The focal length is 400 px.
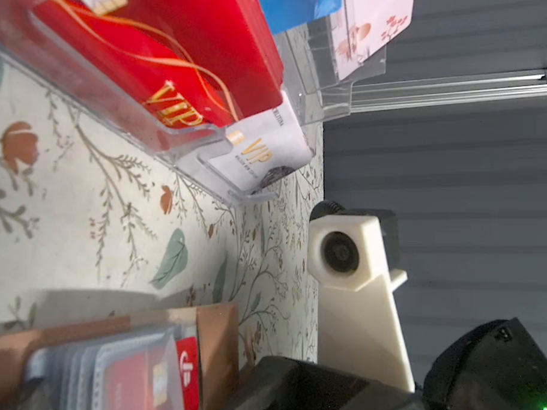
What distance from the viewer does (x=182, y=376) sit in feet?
0.48

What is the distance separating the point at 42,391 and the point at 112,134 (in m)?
0.08

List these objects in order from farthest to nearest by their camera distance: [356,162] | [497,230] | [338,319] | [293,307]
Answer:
[356,162] → [497,230] → [293,307] → [338,319]

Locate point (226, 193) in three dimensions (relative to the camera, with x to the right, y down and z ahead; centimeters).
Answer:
(-2.7, -0.7, 22.8)

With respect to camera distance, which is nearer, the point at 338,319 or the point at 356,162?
the point at 338,319

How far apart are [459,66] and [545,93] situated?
0.16 m

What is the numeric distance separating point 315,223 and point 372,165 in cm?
62.1

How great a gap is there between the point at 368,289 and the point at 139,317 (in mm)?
109

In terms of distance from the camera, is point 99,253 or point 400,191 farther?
point 400,191

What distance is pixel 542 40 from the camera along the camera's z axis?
66.9cm

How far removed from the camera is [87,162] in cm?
12.3

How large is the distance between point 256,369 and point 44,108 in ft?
0.51

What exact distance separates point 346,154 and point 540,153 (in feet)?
1.10

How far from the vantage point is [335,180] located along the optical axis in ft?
2.67

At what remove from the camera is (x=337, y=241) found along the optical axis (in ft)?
0.69

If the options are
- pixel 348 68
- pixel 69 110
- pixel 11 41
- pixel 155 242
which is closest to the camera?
pixel 11 41

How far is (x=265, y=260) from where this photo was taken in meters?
0.34

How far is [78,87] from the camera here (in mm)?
110

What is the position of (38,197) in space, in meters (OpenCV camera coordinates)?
(-0.063, -0.002, 0.104)

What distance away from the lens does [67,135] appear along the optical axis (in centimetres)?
11.4

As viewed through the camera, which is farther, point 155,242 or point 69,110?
point 155,242

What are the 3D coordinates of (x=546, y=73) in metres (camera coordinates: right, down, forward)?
(0.489, -0.224, 0.741)

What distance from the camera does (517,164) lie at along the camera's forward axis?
745 millimetres
